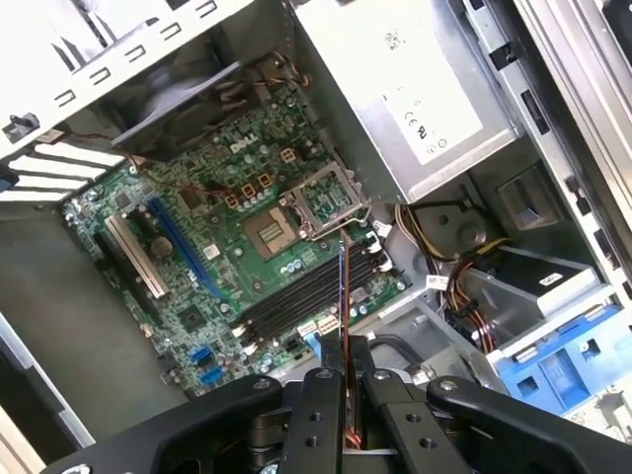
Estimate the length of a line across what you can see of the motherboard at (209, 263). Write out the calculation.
True size: about 24.6 cm
Edge pixels: (131, 312), (351, 176)
Apparent size = sqrt((351 - 131)^2 + (312 - 176)^2) = 259 px
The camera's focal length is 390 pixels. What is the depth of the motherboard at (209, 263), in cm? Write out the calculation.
Distance from the camera = focal length * true size / apparent size = 390 * 24.6 / 259 = 37.0 cm
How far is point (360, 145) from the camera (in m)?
0.258
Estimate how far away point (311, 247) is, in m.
0.373
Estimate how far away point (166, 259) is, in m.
0.369
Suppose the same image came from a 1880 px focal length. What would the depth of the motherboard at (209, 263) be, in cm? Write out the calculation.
Distance from the camera = focal length * true size / apparent size = 1880 * 24.6 / 259 = 178.6 cm
